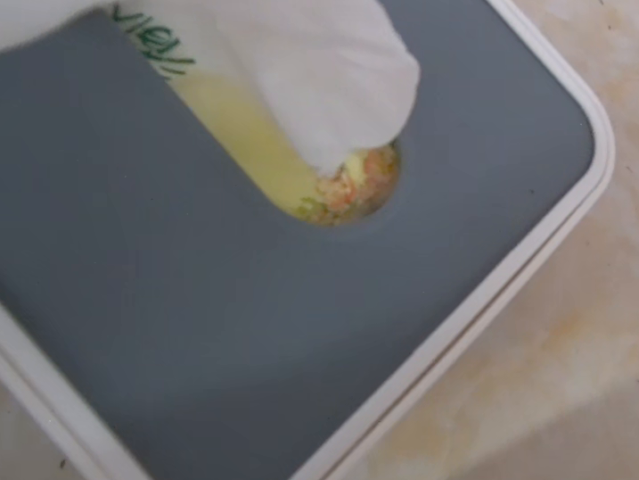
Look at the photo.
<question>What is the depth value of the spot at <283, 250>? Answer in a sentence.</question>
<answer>The range from the camera to the spot at <283, 250> is 4.6 inches.</answer>
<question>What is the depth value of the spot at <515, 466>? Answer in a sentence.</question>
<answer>The range from the camera to the spot at <515, 466> is 6.4 inches.</answer>
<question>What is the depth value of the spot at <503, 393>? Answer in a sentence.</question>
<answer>The range from the camera to the spot at <503, 393> is 6.7 inches.</answer>
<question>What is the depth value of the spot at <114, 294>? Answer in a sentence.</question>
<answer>The range from the camera to the spot at <114, 294> is 4.3 inches.</answer>
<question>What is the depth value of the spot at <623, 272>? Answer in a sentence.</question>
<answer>The range from the camera to the spot at <623, 272> is 7.4 inches.</answer>
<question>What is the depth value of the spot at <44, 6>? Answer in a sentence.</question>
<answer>The range from the camera to the spot at <44, 6> is 3.2 inches.</answer>
